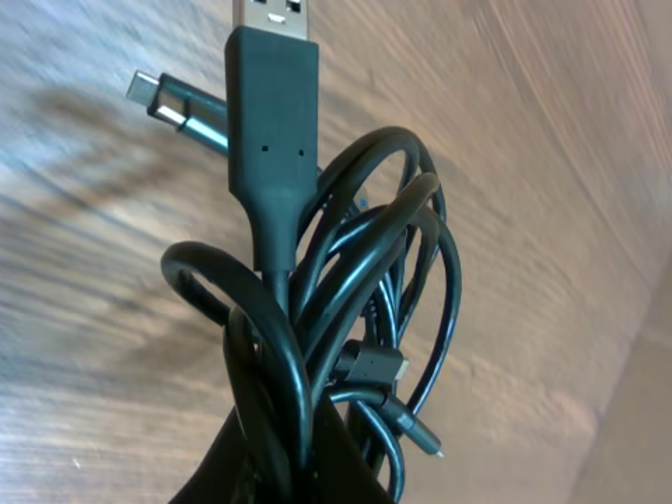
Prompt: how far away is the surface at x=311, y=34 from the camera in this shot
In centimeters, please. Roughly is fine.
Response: 23 centimeters.

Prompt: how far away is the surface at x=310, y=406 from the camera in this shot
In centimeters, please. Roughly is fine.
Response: 8 centimeters.

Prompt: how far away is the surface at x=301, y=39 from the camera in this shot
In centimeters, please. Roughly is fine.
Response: 9 centimeters.

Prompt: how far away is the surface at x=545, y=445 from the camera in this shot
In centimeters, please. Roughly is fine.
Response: 60 centimeters.

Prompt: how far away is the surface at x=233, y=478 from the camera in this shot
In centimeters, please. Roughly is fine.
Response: 6 centimeters.

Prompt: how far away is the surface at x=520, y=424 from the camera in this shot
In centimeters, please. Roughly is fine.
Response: 53 centimeters.

